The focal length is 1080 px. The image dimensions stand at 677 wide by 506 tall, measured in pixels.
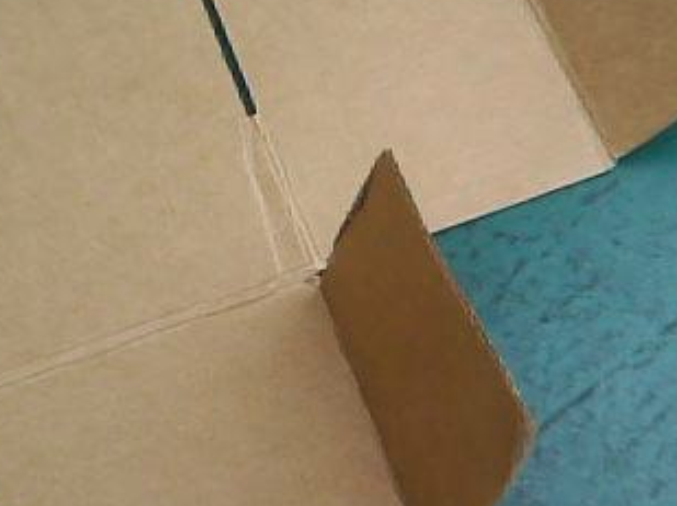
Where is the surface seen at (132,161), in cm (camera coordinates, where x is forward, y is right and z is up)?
(34.9, -6.5, 2.9)

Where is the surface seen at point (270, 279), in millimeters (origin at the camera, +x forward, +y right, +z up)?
(333, -21, -8)

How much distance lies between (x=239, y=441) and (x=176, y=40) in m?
0.14

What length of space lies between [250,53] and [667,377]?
17.1cm

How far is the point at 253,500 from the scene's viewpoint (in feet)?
1.00

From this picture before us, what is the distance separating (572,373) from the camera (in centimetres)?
31.9

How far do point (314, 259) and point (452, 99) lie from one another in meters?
0.07

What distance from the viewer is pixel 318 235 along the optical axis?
0.34m

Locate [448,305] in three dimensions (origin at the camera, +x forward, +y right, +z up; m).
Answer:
(0.250, 0.025, -0.012)

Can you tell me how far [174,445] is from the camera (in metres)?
0.31

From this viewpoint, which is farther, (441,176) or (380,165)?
(441,176)

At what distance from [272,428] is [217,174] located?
0.09 metres

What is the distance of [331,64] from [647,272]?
12.4 centimetres

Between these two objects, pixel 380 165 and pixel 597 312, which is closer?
pixel 380 165

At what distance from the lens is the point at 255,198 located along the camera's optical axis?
13.54 inches

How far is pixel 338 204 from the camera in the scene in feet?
1.12

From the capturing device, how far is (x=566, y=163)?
0.35 m

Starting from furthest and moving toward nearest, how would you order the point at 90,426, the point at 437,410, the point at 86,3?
the point at 86,3 → the point at 90,426 → the point at 437,410

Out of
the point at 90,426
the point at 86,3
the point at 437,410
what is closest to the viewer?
the point at 437,410

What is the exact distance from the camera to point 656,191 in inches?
13.47

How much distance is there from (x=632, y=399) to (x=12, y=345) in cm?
18.4

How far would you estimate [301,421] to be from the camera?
31.4 centimetres

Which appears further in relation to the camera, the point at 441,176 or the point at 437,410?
the point at 441,176
